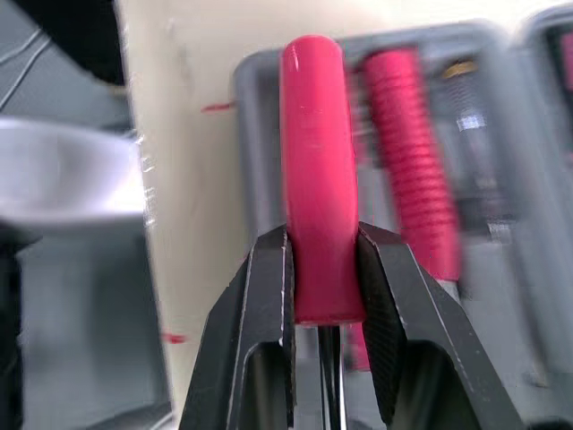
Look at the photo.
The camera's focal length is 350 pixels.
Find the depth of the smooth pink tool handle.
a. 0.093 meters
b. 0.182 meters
a.
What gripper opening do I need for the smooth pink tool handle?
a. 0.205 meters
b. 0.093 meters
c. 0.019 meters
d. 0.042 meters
c.
